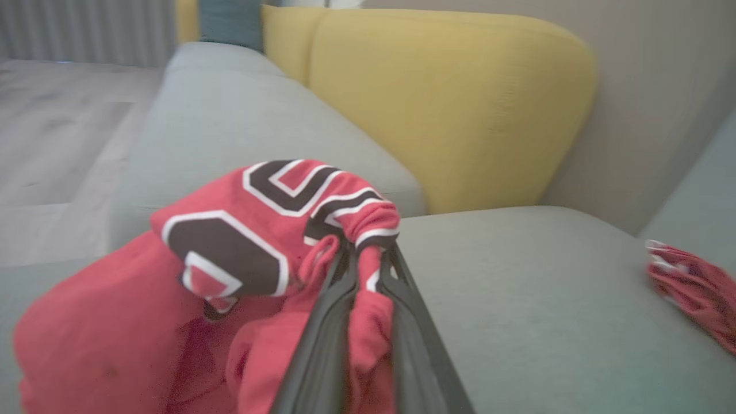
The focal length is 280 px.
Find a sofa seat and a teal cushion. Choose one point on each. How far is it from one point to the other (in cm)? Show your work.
Sofa seat: at (236, 117), depth: about 64.0 cm
Teal cushion: at (228, 16), depth: about 199.7 cm
Gap across the image: about 144.2 cm
Depth gap = 199.7 - 64.0 = 135.7 cm
Total distance = sqrt(gap across the image^2 + depth gap^2) = sqrt(144.2^2 + 135.7^2) = 198.0 cm
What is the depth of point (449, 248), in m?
0.344
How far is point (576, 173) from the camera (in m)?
0.657
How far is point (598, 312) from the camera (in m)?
0.285
